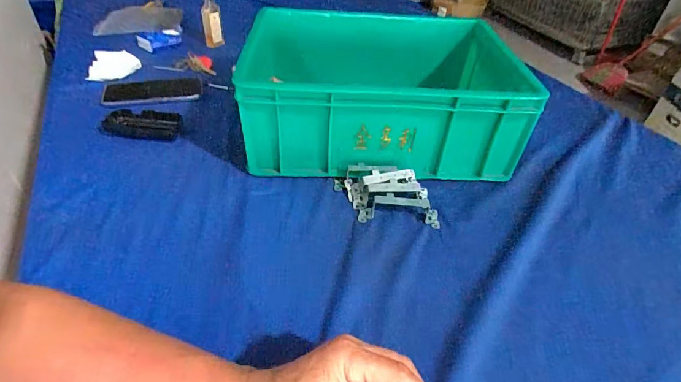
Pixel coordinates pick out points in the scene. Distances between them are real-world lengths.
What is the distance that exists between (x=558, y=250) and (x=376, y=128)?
0.28m

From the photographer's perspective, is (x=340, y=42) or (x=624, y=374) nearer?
(x=624, y=374)

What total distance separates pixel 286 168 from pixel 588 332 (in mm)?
407

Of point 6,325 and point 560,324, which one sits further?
point 560,324

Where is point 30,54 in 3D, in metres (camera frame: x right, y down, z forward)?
(-1.027, -0.456, 1.316)

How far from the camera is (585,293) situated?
0.44 meters

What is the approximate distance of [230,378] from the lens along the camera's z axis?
0.30 m

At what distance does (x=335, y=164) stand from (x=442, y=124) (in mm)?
155

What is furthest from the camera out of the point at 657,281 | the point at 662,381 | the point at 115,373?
the point at 657,281

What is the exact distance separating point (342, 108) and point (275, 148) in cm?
11.2

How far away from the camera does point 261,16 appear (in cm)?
68.2

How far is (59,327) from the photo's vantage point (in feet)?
1.01

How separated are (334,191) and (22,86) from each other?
136.1cm

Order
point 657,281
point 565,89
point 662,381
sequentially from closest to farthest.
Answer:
point 662,381 → point 657,281 → point 565,89

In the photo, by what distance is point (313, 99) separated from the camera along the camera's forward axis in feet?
1.57

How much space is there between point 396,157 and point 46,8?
1.42 meters

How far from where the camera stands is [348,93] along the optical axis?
0.47 m

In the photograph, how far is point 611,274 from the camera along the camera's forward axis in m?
0.46

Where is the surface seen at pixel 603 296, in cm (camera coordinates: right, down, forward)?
(29.5, 11.8, 43.2)

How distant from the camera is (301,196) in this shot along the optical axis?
531 millimetres

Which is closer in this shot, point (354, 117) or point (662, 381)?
point (662, 381)

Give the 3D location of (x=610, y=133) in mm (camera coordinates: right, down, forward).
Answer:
(473, -101, 668)

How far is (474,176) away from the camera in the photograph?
570 millimetres
